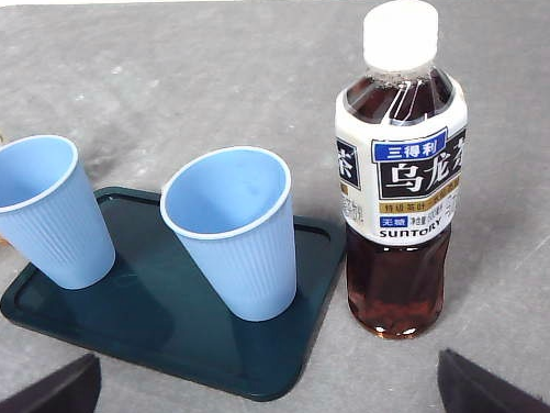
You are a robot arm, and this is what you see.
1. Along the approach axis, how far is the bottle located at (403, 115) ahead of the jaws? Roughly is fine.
In the pointing direction, the distance still to close between the jaws and the bottle located at (403, 115) is 5 in.
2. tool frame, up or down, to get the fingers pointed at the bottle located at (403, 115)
To aim directly at the bottle located at (403, 115), the end effector must shift, in its own frame, up.
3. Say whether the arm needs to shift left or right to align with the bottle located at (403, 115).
The lateral correction needed for the bottle located at (403, 115) is to the right.
